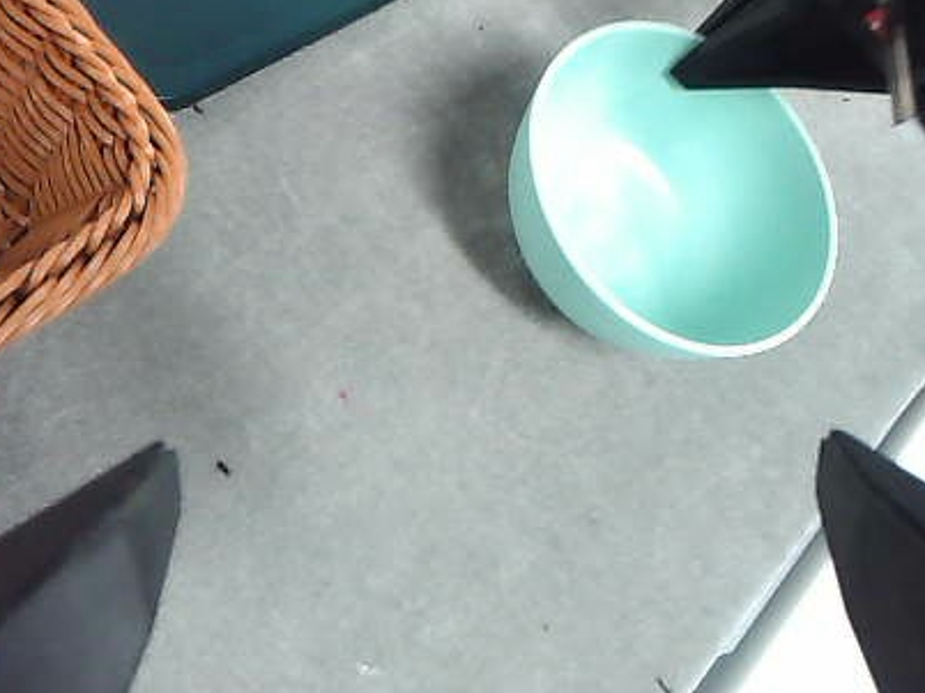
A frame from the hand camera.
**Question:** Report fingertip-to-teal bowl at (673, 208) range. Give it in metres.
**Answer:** 0.303 m

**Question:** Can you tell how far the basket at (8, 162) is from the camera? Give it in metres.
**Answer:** 0.311 m

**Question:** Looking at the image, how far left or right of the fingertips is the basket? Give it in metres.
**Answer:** Left: 0.148 m

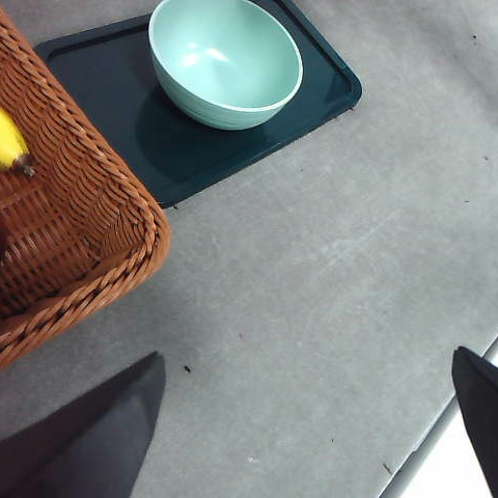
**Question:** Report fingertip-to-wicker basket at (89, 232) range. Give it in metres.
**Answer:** 0.245 m

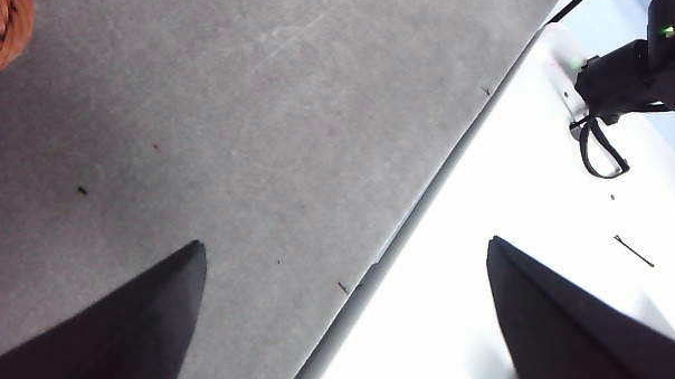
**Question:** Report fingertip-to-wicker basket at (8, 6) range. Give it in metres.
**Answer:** 0.187 m

